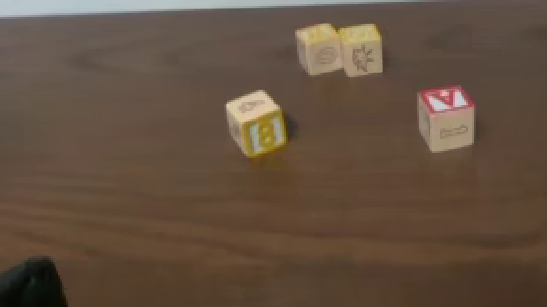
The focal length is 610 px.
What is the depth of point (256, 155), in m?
0.406
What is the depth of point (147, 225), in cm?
36.2
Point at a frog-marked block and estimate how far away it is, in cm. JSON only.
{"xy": [252, 112], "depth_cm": 39.7}
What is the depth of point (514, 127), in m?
0.414
